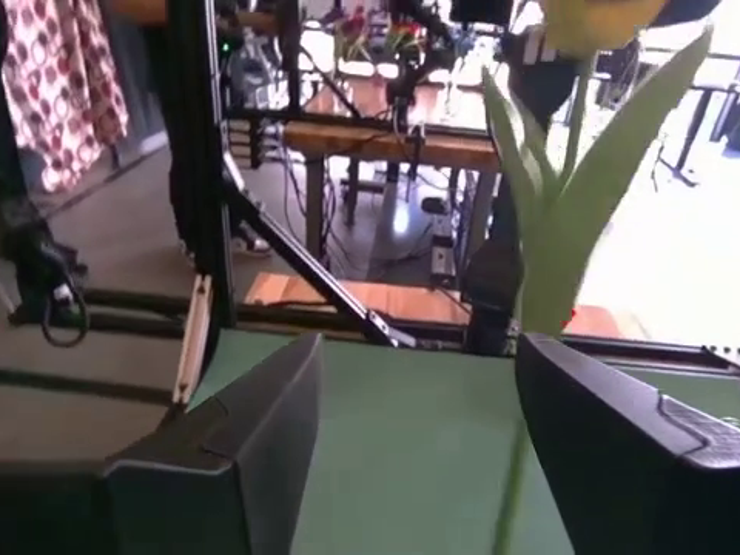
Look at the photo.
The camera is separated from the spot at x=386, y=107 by 1.80 metres.
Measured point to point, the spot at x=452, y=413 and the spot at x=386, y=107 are 1.43 metres apart.
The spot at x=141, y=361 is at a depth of 1.95 metres.
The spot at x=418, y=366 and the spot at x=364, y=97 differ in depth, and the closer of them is the spot at x=418, y=366.
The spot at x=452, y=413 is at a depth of 0.60 metres.
